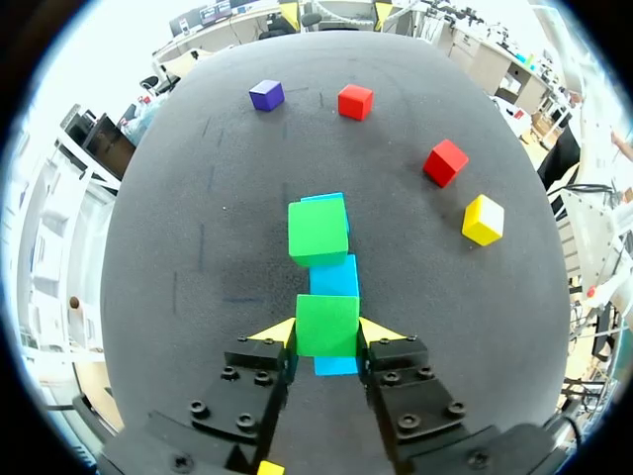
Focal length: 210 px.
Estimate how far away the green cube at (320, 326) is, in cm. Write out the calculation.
Actual size ≈ 3.1 cm
Edges: (294, 325), (358, 328)
Size in the image = √((358 − 294)² + (328 − 325)²) = 64 px
Distance from the camera = focal length × actual size ÷ size in the image = 210 × 3.1 ÷ 64 = 10.2 cm
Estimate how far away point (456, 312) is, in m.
0.144
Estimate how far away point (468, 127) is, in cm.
20.9
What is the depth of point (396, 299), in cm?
15.1
